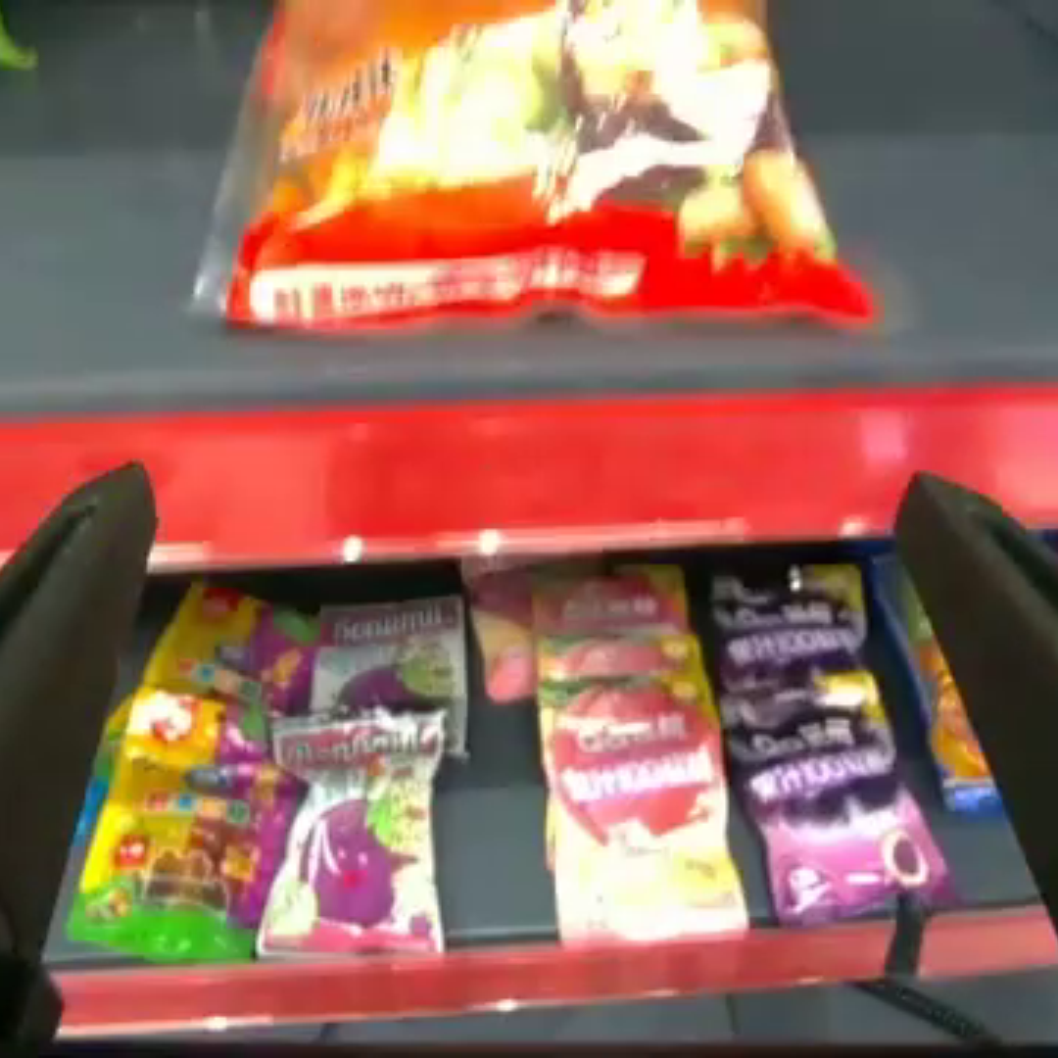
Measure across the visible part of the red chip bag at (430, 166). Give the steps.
Physical span ≈ 15.7 cm
Edge pixels: (230, 166), (803, 166)
Span in pixels = 803 - 230 = 573 px
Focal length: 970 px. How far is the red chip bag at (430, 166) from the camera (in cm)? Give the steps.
Depth = focal length × physical span / span in pixels = 970 × 15.7 / 573 = 26.6 cm
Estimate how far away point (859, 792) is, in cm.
60.2
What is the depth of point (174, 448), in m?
0.242
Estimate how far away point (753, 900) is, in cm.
57.2
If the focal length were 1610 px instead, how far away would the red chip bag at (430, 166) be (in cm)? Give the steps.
Depth = focal length × physical span / span in pixels = 1610 × 15.7 / 573 = 44.1 cm
